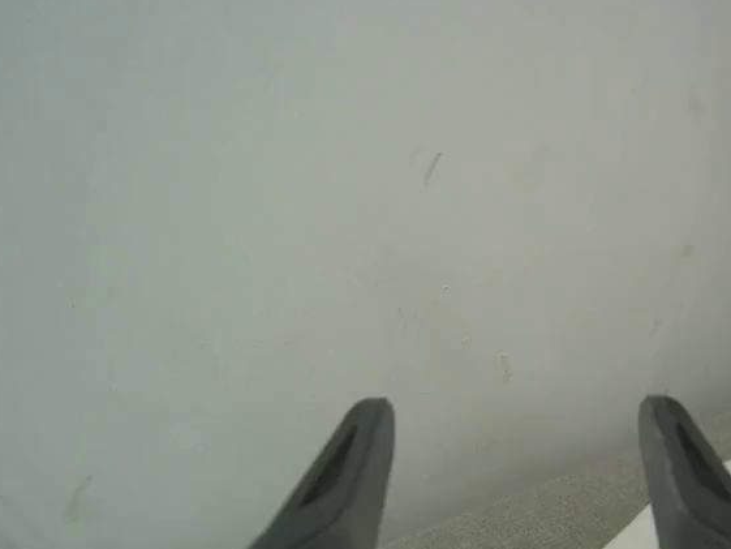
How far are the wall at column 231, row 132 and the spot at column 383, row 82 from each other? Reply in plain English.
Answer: It's about 0.06 m.
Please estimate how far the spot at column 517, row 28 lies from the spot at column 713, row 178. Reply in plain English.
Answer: I'd say 0.13 m.
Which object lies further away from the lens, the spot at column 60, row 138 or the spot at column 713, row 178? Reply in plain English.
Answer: The spot at column 713, row 178 lies farther out.
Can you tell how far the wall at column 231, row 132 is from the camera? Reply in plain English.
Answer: It's about 0.27 m away.
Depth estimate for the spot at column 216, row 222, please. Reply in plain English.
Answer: Close to 0.29 m.
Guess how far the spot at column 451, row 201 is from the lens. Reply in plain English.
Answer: 0.29 m from the camera.
